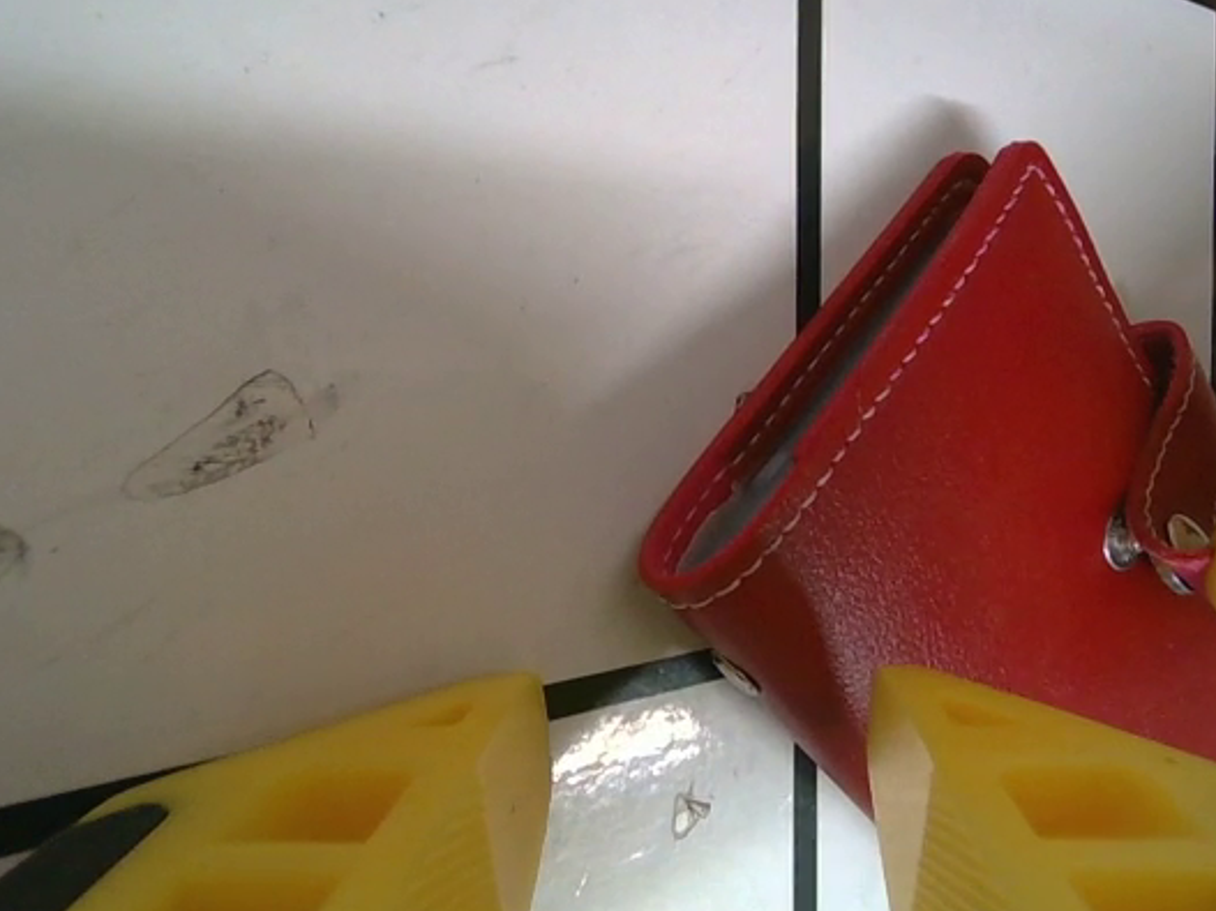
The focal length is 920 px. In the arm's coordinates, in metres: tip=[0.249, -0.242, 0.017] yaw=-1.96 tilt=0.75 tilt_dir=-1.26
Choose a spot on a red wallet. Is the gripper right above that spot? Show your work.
Red wallet: pixel (956, 485)
Going straight down, the gripper lands at: (652, 679)
Error right in the image ≈ 0.030 m
Error up in the image ≈ 0.022 m
Image right, in the arm's axes = (cos(yaw), sin(yaw)) = (cos(-1.96), sin(-1.96)) = (-0.379, -0.925)
Image up, in the arm's axes = (-sin(yaw), cos(yaw)) = (0.925, -0.379)
Move = error right * image right + error up * image up = 0.030 * (-0.379, -0.925) + 0.022 * (0.925, -0.379) = (0.009, -0.036) m
Goal = tip + move = (0.249, -0.242) + (0.009, -0.036) = (0.258, -0.278) m
Length of the move = sqrt(0.009^2 + (-0.036)^2) = 0.037 m
Lined up (within 0.02 m)? 0.037 >= 0.02, so no
